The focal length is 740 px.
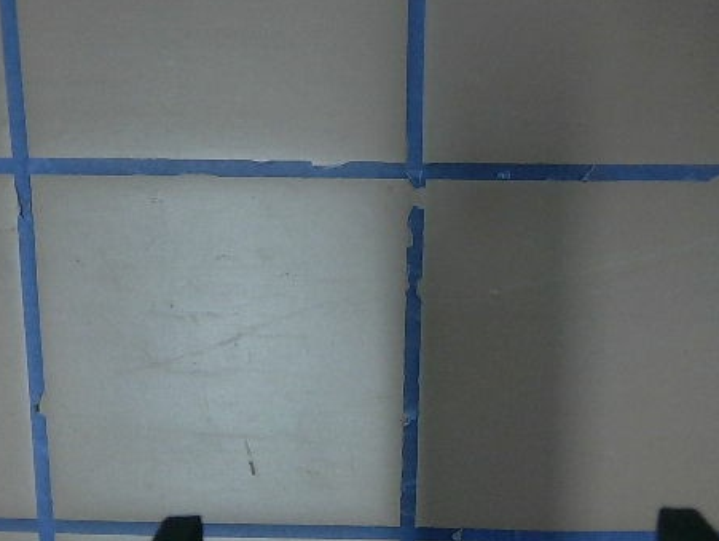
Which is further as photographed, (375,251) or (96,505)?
(96,505)

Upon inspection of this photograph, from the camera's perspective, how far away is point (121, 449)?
0.486 metres

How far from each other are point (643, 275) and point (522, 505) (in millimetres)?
168

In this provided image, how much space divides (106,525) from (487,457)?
25.7 centimetres

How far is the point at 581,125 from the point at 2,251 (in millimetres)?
362

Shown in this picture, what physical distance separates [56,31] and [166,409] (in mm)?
240

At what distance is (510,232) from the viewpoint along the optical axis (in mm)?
450

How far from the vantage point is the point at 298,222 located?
0.453 metres

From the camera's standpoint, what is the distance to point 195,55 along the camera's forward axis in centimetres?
43.5

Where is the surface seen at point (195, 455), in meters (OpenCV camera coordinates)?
(-0.107, 0.121, 0.485)

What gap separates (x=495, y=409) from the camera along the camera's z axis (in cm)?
47.3

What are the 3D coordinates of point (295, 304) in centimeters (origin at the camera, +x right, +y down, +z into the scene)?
(-4.0, 2.1, 46.3)

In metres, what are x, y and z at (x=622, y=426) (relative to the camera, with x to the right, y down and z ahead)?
(0.168, 0.100, 0.473)

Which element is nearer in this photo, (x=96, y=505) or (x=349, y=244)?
(x=349, y=244)

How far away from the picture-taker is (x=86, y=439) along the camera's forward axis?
485 millimetres

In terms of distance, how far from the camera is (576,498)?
0.483 m

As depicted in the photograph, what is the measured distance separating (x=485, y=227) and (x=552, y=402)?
0.399ft

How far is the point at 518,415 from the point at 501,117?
188mm

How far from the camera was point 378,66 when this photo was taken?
0.433 m

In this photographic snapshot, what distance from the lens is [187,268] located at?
461mm

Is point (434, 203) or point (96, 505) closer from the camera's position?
point (434, 203)
